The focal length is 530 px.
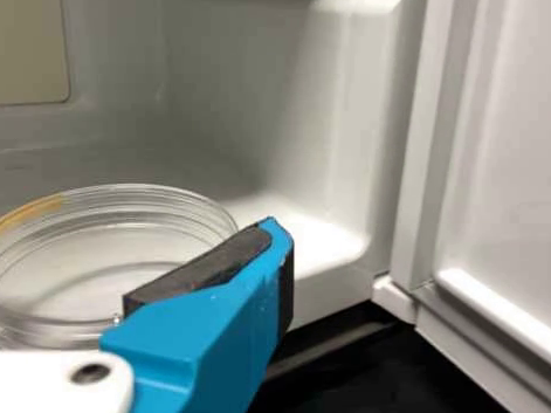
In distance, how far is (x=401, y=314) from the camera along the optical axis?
29.8 cm

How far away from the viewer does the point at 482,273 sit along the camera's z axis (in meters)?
0.235

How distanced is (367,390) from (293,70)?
189 mm

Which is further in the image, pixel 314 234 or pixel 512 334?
pixel 314 234

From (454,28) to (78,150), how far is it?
0.342 m

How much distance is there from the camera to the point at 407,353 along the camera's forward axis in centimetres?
32.7

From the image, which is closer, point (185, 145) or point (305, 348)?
point (305, 348)

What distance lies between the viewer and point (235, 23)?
14.61 inches

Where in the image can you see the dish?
[85, 257]

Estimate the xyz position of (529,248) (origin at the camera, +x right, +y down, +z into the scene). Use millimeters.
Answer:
(99, 16, 210)

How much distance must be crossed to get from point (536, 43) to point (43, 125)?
390mm

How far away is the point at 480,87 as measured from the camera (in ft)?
0.706

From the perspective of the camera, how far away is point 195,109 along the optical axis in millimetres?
449

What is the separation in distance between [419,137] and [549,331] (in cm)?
10.0

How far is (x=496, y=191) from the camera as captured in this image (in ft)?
0.720

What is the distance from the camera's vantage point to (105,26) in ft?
1.470

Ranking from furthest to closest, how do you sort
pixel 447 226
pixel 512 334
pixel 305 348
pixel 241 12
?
pixel 241 12 → pixel 305 348 → pixel 447 226 → pixel 512 334

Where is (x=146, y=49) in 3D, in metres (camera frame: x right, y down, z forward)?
(-0.118, -0.143, 0.474)
